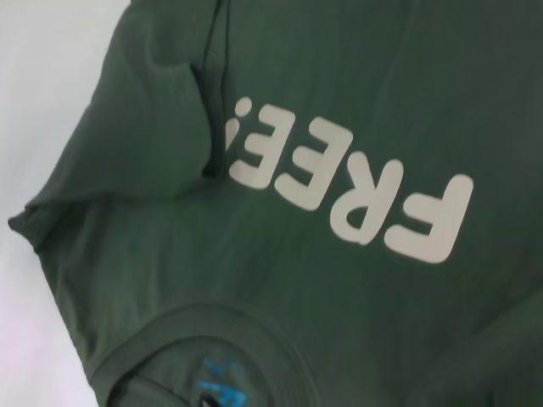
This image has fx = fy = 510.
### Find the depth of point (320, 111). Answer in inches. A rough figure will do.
12 inches

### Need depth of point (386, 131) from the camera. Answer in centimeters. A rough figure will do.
29 centimeters

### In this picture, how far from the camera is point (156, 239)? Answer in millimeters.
362 millimeters

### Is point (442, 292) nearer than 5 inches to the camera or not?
no

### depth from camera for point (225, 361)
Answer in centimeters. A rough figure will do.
31 centimeters

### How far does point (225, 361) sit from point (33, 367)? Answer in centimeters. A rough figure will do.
19 centimeters

